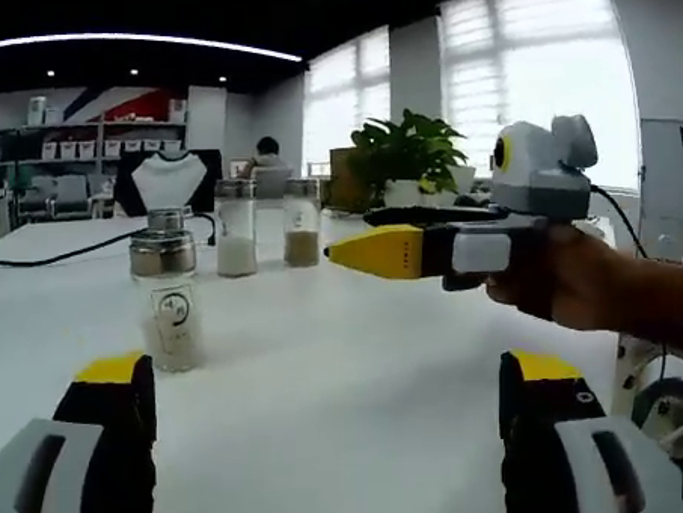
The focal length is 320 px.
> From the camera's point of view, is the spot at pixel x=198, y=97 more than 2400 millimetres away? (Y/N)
Y
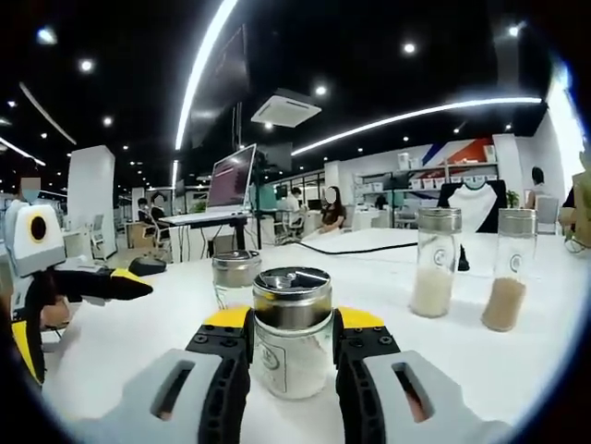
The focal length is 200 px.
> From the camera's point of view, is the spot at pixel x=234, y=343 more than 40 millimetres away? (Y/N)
Y
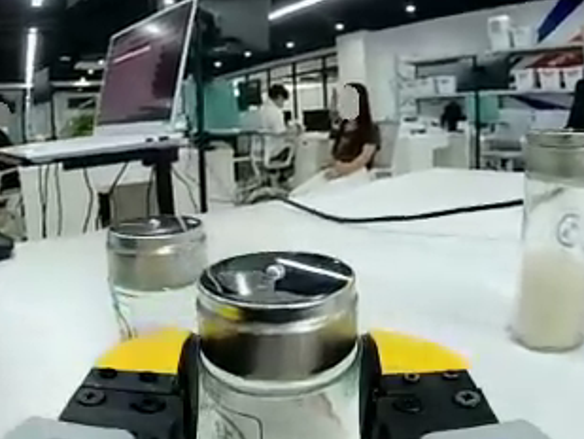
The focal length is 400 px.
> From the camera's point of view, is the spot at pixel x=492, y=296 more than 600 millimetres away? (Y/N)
N
